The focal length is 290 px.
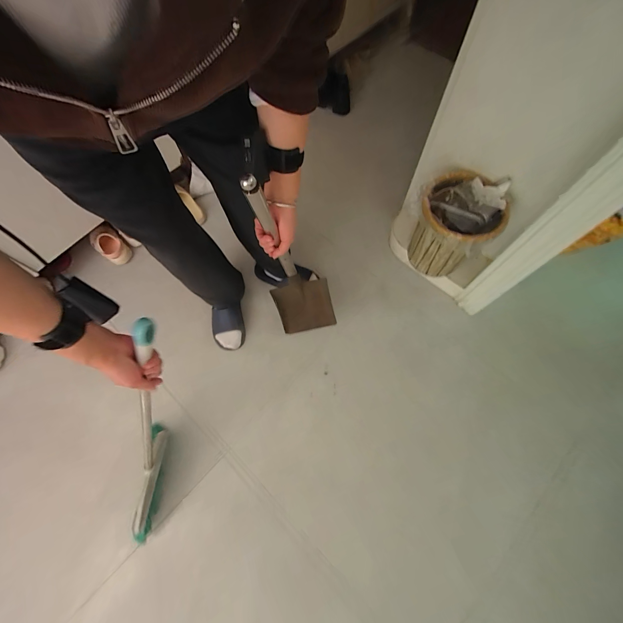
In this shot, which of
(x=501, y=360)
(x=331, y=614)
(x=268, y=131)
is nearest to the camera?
(x=268, y=131)

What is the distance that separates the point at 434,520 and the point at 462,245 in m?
0.778

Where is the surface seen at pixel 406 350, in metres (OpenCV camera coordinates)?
(0.343, 0.141, 1.048)

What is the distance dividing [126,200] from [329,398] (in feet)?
2.540

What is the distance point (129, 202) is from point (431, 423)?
40.22 inches

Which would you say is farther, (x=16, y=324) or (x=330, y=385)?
(x=330, y=385)

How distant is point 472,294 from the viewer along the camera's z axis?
98.9cm

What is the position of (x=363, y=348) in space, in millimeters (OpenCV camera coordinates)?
(188, 135, 1050)

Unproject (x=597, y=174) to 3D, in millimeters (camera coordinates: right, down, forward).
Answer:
(541, -259, 548)

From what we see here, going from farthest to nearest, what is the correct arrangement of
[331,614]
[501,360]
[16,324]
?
[501,360]
[331,614]
[16,324]

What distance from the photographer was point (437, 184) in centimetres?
84.2

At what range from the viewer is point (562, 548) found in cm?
81.2

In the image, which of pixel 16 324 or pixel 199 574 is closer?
pixel 16 324

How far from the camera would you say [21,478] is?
0.977m

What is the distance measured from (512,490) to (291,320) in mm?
853

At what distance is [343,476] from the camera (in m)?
0.884

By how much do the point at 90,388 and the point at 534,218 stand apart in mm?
1467

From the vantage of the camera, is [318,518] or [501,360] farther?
[501,360]

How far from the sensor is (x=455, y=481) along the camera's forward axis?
0.887 m

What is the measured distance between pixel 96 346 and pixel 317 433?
0.707 m

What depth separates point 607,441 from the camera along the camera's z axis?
90.4 cm

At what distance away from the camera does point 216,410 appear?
3.199 ft

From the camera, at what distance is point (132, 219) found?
1.724 ft
